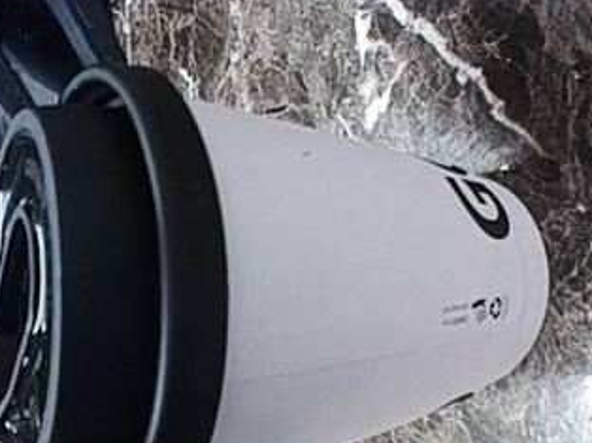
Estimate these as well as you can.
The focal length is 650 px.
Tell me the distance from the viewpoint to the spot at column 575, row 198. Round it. Around 15 centimeters.
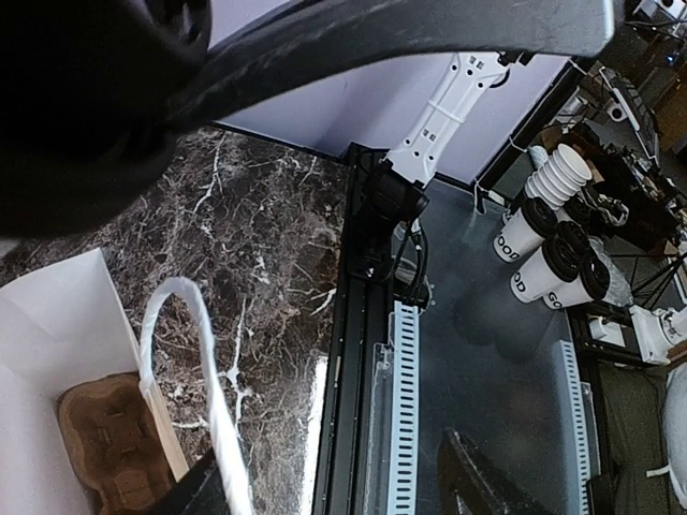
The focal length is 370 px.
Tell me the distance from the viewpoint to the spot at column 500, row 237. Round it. Around 66 centimeters.
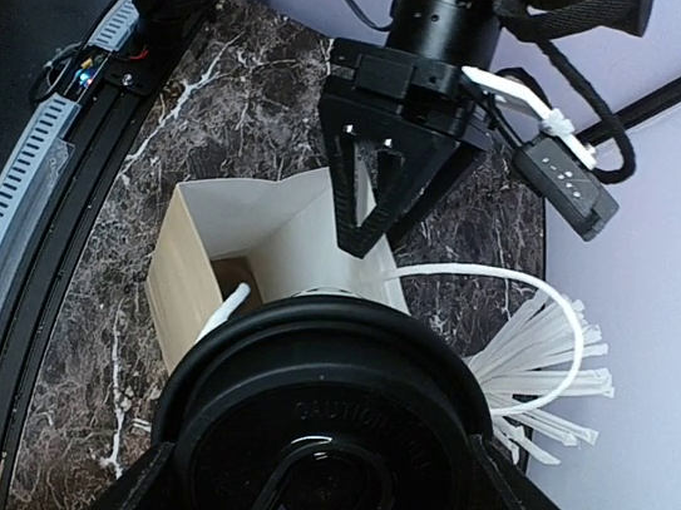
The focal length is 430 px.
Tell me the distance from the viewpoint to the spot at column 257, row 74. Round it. Around 56 centimeters.
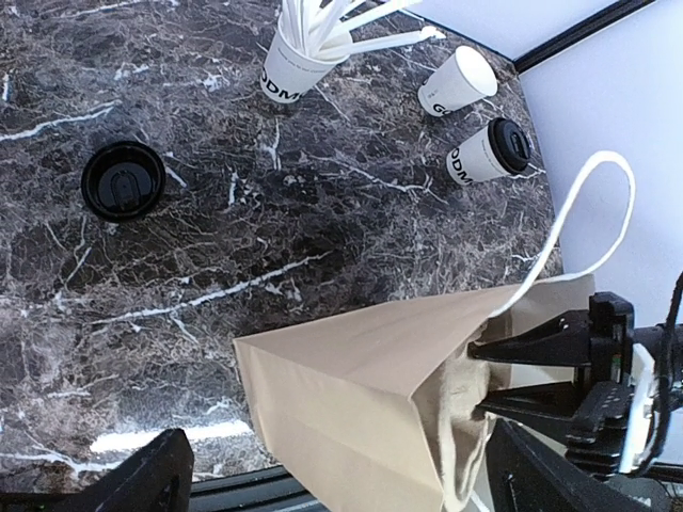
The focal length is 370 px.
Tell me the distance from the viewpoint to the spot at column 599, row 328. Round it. Around 17 centimeters.
